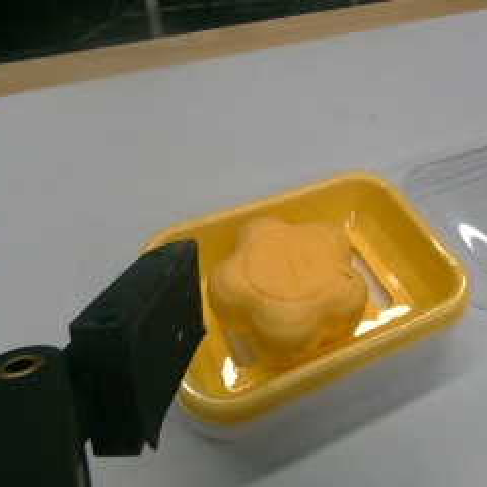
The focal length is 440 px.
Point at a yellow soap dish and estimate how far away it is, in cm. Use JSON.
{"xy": [218, 402], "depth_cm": 15.0}
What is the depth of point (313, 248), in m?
0.182
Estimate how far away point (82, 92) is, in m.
0.320
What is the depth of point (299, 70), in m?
0.358
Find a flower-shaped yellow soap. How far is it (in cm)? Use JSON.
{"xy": [285, 289], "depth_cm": 16.8}
